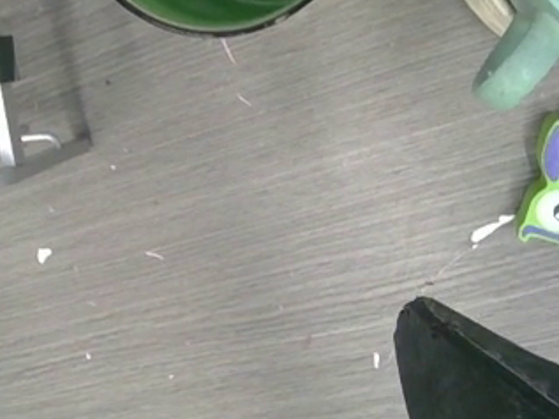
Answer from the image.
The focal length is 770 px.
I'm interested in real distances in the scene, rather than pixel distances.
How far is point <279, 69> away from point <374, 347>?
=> 0.146m.
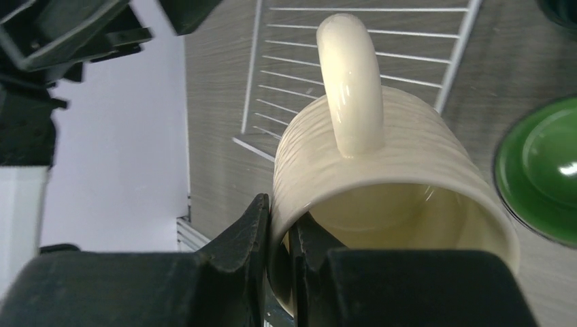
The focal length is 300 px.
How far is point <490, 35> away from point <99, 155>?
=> 0.812m.
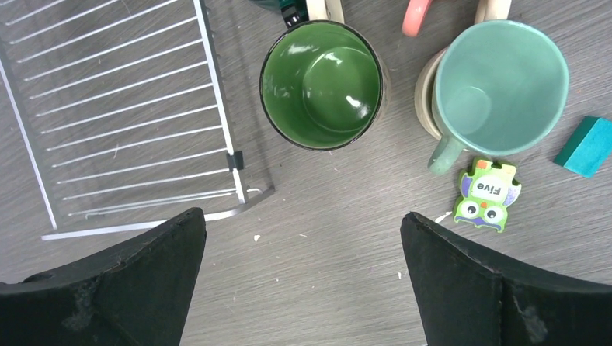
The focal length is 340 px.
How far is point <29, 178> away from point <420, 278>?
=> 0.656m.
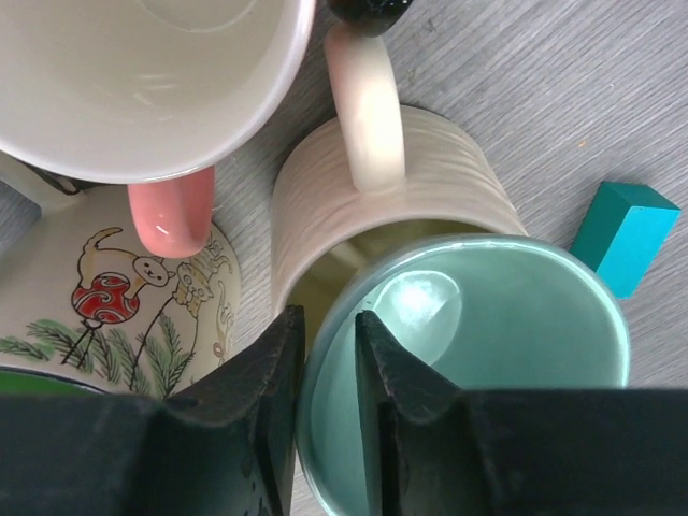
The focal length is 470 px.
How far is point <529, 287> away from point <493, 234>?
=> 0.040m.
